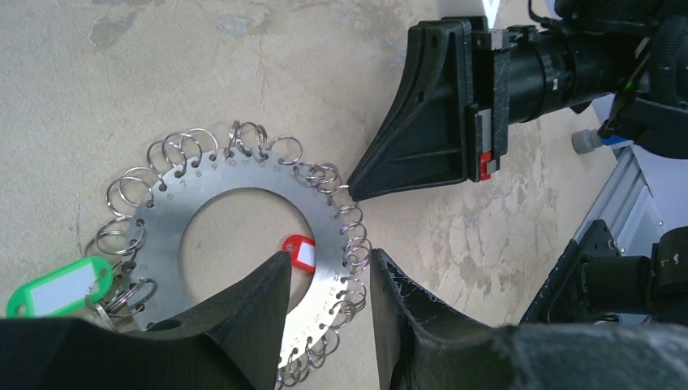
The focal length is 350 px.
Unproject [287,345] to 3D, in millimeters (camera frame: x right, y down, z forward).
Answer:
(-39, 94, 221)

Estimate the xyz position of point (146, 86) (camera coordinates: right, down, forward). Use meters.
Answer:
(-0.121, -0.067, 0.207)

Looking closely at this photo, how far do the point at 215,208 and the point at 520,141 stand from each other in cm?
35.4

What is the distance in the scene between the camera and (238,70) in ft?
0.79

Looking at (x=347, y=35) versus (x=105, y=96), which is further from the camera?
(x=347, y=35)

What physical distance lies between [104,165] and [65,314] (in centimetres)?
7.7

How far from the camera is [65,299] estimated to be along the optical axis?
0.546 feet

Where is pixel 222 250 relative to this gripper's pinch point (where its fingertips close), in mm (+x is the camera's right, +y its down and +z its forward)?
(-70, 7, 65)

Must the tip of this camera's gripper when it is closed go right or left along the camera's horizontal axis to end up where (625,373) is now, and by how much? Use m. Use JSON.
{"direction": "right", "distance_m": 0.032}

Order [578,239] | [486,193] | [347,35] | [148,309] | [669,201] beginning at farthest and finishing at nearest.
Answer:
1. [669,201]
2. [578,239]
3. [486,193]
4. [347,35]
5. [148,309]

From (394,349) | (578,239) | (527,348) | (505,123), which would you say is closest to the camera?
(527,348)

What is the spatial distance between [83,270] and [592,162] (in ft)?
1.96

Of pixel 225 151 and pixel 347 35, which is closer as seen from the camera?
pixel 225 151

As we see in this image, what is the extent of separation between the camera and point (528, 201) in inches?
15.70

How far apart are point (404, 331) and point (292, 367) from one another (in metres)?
0.18

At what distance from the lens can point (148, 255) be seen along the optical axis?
0.629 ft

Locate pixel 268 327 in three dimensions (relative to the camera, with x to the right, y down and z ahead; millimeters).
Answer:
(-23, 37, 101)

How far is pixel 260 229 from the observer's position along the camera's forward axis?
22.8 centimetres

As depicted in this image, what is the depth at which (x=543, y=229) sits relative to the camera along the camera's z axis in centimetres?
40.5

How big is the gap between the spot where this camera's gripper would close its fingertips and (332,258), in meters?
0.10

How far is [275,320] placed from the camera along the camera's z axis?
111 millimetres

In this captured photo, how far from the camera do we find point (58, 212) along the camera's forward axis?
175 millimetres

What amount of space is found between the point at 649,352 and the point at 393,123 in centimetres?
21.7

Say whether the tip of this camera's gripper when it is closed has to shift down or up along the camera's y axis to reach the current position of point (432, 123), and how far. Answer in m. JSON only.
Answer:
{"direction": "up", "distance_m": 0.074}

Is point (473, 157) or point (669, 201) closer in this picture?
point (473, 157)

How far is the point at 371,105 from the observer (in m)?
0.30

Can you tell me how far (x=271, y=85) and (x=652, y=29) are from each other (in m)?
0.24
